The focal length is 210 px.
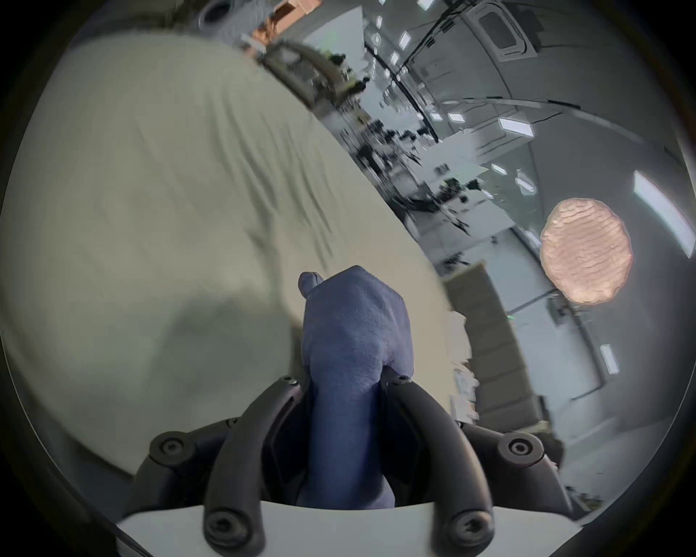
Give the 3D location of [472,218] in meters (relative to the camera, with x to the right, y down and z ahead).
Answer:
(2.160, -1.052, 3.057)

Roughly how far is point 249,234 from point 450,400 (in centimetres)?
75.1

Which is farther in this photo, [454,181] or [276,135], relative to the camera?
[454,181]

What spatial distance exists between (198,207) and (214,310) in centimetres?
12.0

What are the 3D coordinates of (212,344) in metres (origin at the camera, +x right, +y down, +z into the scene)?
(-0.119, 0.058, 0.149)

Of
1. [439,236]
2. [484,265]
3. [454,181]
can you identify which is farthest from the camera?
[439,236]

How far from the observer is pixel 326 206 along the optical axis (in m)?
0.440

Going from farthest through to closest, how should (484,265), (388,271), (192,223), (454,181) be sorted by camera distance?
(454,181) > (484,265) > (388,271) > (192,223)

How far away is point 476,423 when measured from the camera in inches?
30.12

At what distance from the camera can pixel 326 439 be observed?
70mm

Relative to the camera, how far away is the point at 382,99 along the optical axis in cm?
505.0

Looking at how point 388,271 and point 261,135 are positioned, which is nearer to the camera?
point 261,135

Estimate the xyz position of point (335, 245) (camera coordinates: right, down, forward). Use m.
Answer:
(-0.025, -0.065, 0.398)

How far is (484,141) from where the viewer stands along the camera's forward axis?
4337 mm

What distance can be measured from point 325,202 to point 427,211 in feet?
8.939

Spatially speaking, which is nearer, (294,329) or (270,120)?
(294,329)

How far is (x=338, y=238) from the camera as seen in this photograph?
1.376 ft

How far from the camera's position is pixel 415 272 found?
0.872 m

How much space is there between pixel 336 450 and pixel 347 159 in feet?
3.308

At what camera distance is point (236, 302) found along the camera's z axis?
0.610 feet

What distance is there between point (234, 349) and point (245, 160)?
29.3 cm

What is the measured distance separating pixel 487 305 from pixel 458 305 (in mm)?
208

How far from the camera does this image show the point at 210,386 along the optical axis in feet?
0.425
